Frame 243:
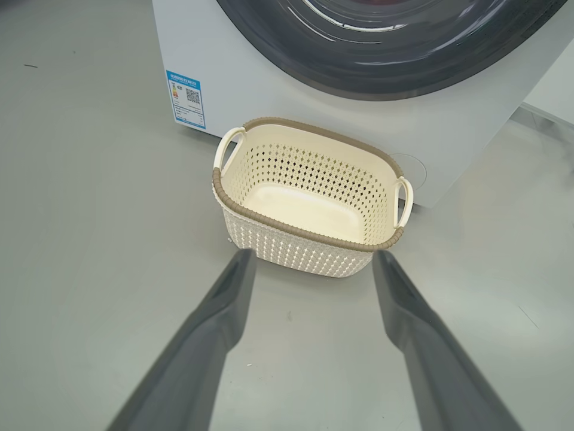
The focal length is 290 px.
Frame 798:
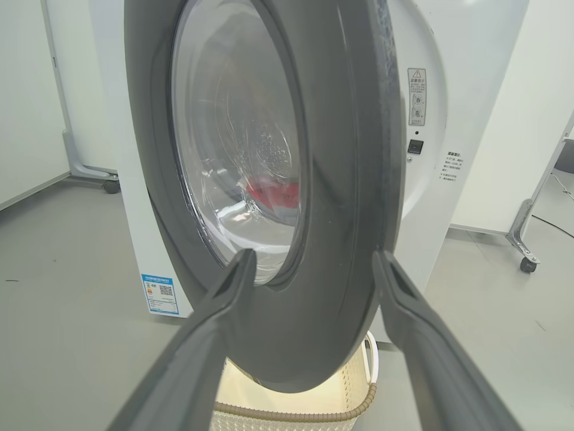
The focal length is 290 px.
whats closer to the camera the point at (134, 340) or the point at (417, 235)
point at (417, 235)

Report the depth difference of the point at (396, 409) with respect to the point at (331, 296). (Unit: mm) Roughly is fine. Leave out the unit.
365

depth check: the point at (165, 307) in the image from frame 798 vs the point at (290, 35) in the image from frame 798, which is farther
point at (165, 307) in the image from frame 798

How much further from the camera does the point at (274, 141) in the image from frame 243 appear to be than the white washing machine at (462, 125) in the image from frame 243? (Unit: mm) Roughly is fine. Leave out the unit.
90

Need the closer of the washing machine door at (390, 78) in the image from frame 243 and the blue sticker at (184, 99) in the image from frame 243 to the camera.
washing machine door

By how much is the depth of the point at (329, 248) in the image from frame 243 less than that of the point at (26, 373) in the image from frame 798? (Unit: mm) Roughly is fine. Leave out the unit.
168

